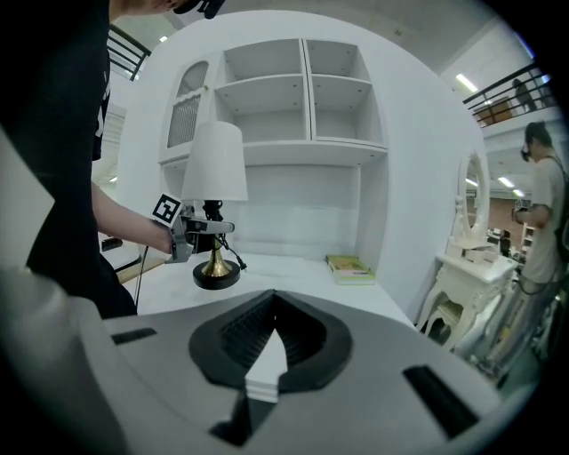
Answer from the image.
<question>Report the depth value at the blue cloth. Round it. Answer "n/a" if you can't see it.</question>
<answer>n/a</answer>
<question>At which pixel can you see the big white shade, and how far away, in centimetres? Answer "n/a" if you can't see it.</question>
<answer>column 218, row 159, 26 cm</answer>
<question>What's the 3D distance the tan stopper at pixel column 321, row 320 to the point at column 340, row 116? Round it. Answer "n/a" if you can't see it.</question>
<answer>n/a</answer>
